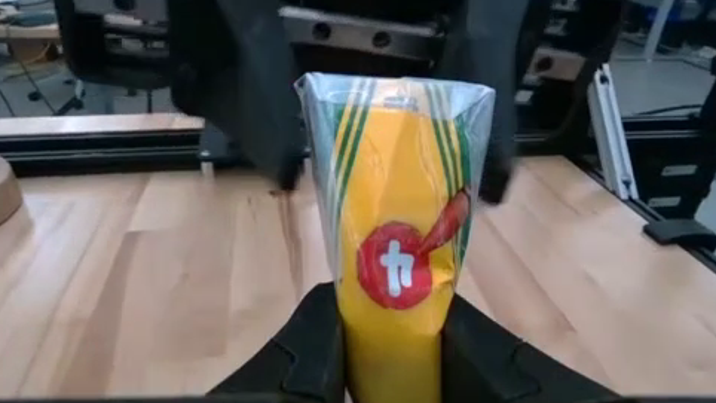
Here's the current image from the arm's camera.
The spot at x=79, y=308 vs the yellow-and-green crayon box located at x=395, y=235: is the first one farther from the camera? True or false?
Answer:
true
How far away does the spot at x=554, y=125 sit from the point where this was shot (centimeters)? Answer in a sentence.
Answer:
Relative to the camera, the spot at x=554, y=125 sits at a depth of 19.5 centimeters.
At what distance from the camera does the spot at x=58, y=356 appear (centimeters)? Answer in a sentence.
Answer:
Along the camera's viewing axis, the spot at x=58, y=356 is 28.2 centimeters out.
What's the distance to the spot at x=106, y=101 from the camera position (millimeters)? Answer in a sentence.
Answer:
Looking through the camera, the spot at x=106, y=101 is about 2167 millimeters away.
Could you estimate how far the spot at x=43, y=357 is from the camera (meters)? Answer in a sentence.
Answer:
From where the picture was taken, the spot at x=43, y=357 is about 0.282 meters away.
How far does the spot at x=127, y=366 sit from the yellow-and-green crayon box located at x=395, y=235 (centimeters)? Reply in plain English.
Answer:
Straight-line distance, the yellow-and-green crayon box located at x=395, y=235 to the spot at x=127, y=366: 26.1 centimeters.
